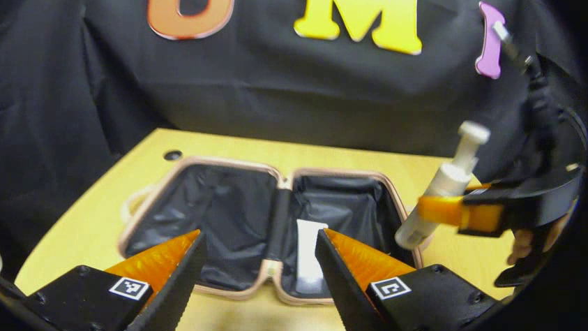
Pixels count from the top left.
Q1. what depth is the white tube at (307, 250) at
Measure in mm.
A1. That's 326 mm.

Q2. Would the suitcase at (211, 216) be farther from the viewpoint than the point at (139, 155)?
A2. No

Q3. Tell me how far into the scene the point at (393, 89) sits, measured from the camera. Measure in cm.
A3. I'd say 50.4 cm.

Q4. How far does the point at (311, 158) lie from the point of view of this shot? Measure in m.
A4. Somewhere near 0.574 m.

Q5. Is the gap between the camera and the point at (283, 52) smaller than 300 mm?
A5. No

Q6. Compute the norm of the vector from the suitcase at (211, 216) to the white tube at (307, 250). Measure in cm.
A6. The distance is about 16.6 cm.

